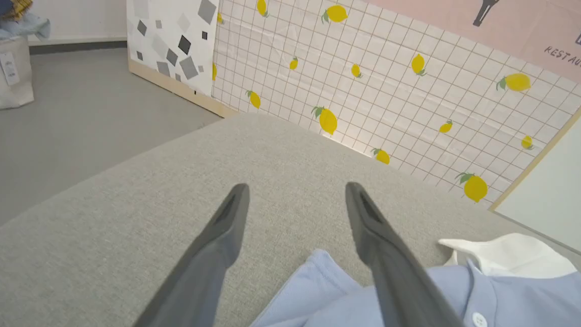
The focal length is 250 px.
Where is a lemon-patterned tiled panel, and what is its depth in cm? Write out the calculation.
Pixel: (394, 76)
Edges: (220, 24), (544, 147)
Apparent span = sqrt((544 - 220)**2 + (147 - 24)**2) = 347 px
Actual span ~ 120.9 cm
Distance from the camera = focal length * actual span / apparent span = 250 * 120.9 / 347 = 87.1 cm
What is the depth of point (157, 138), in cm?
94.2
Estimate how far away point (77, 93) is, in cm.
104.8
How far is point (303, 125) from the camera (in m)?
1.023
